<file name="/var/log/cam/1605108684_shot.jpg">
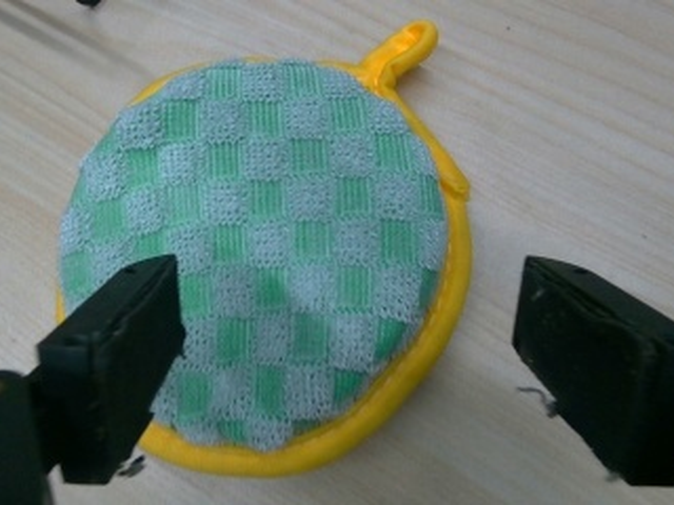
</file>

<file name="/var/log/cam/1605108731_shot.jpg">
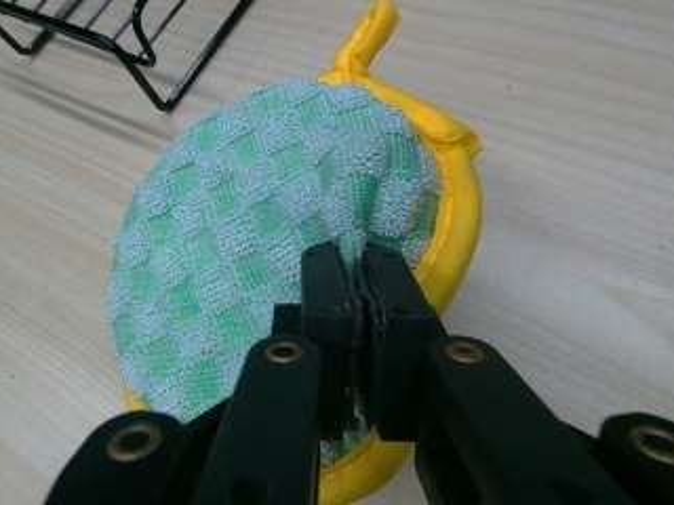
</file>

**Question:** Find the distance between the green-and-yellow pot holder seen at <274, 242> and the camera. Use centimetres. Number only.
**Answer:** 11.7

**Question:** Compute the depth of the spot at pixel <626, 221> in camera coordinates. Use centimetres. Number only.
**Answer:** 16.4

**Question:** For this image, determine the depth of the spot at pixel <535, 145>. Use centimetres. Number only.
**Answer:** 18.0

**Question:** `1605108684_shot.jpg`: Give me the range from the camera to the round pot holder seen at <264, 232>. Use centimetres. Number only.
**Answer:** 11.2

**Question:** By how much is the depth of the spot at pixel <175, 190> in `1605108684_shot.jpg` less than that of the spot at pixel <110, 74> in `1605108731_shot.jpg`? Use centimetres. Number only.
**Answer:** 11.8

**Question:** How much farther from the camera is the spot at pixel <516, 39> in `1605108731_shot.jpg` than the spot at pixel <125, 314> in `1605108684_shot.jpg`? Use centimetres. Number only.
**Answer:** 13.2

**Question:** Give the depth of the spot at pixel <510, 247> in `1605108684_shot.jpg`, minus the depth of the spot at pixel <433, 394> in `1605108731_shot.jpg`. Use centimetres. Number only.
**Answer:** 7.7

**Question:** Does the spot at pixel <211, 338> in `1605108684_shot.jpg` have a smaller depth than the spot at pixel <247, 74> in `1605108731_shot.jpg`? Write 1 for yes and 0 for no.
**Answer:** 1

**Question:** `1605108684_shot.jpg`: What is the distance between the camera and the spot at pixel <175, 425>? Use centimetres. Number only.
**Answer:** 11.1

